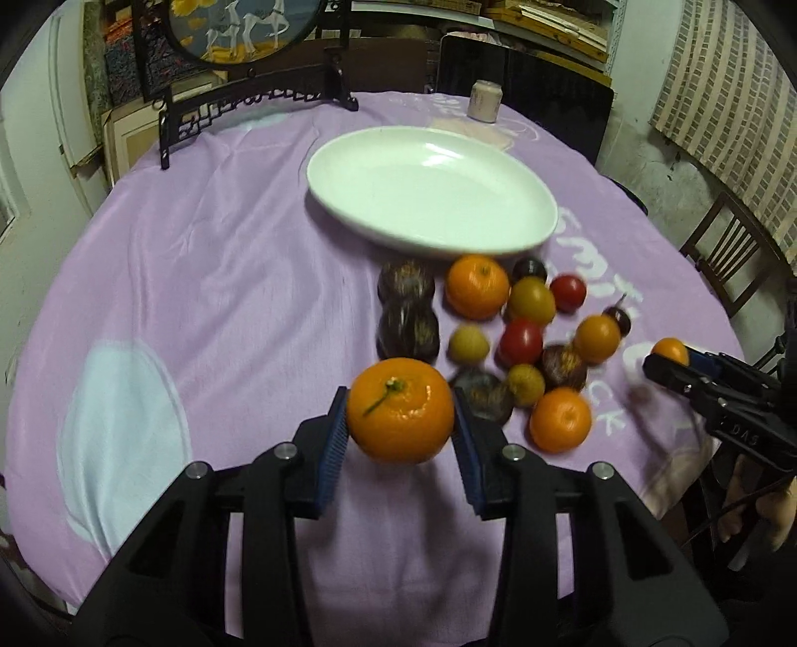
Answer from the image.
Input: Would a person facing the camera see the red tomato at column 568, row 288 to the right of the dark wrinkled fruit at column 408, row 324?
Output: No.
Input: With y measured upward from the image's bottom edge, which of the red tomato at column 568, row 288 or the large orange at column 399, row 407 comes first when sorting by y descending?
Output: The red tomato.
Input: If paper is unrolled rightward across the image from beyond both, which of the red tomato at column 568, row 288 or the dark wrinkled fruit at column 408, row 324 vanishes under it second?
Output: The red tomato.
Input: If a radar at the camera scanned the scene, which of the dark wrinkled fruit at column 408, row 324 or the large orange at column 399, row 407 would give the shorter echo delay?
Output: The large orange.
